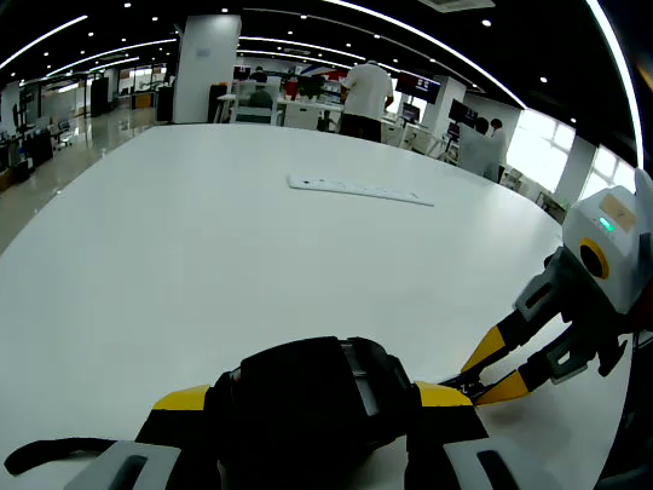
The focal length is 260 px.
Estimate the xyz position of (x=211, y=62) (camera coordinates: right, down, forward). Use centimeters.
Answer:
(-220.7, -361.4, 369.2)

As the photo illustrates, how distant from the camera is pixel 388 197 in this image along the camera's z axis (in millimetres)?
455

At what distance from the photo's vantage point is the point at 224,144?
1.809 ft

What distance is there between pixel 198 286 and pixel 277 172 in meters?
0.30

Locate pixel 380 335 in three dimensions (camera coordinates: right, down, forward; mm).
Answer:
(43, 72, 193)

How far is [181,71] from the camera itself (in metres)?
3.52

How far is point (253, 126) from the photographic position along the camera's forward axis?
80.2cm

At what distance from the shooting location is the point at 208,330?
162mm

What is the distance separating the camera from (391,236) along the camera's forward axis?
1.091 ft

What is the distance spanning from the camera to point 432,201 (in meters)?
0.51

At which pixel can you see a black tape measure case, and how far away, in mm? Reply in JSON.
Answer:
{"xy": [302, 411], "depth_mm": 63}

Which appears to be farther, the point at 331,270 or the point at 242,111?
the point at 242,111

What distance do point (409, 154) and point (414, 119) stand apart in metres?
2.90

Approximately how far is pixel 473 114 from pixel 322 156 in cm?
398.6

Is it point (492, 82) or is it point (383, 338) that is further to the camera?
point (492, 82)

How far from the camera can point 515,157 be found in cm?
432.9

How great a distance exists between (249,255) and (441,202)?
45.3 cm

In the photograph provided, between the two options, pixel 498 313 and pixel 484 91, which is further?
pixel 484 91
